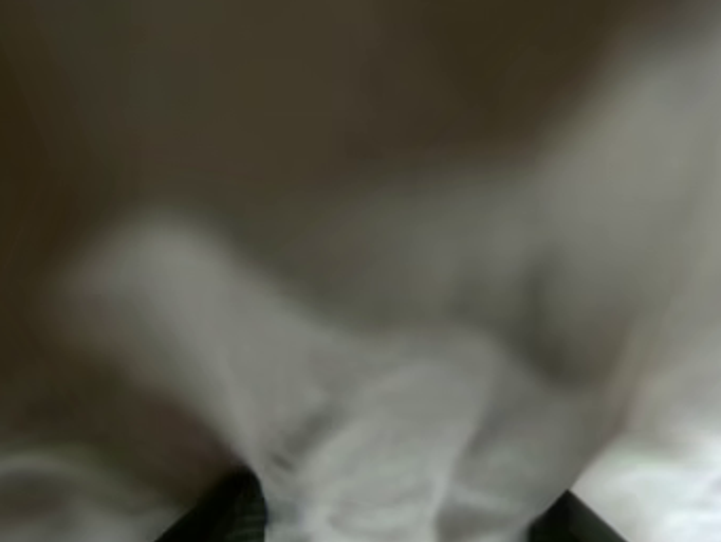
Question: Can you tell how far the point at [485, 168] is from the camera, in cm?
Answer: 6.4

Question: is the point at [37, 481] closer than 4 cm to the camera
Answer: no

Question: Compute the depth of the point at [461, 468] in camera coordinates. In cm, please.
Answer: 9.8

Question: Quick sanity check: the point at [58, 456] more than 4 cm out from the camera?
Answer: yes

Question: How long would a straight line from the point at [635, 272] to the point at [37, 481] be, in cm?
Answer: 8.2

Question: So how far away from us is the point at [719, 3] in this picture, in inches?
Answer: 2.1

